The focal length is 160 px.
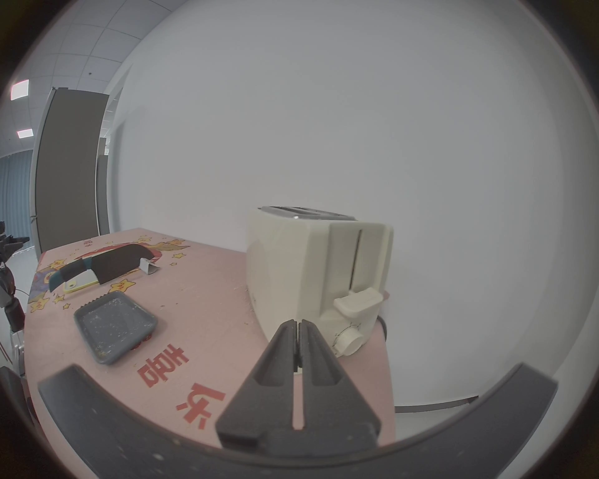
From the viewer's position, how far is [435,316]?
14.08 inches

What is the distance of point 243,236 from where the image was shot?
0.491m

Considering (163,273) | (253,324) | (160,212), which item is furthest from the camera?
(160,212)

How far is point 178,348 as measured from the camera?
147 mm

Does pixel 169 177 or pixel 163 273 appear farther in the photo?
pixel 169 177

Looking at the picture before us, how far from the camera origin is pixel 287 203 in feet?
1.406

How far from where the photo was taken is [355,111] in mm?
332

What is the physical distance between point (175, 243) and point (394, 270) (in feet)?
2.396

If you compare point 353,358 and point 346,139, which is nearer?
point 353,358

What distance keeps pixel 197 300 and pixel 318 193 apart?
1.162ft

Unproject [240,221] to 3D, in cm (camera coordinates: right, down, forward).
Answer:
(-18.4, -5.3, 48.5)

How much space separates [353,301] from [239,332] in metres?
0.161

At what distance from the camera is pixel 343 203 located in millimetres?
386

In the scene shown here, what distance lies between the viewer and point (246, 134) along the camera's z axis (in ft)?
1.392

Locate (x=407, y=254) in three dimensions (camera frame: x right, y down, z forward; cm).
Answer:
(27.1, 3.9, 36.0)

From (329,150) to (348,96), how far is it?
6.43 inches

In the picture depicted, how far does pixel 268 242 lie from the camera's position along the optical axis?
161mm

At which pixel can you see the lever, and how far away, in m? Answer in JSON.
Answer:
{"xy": [358, 302], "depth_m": 0.133}
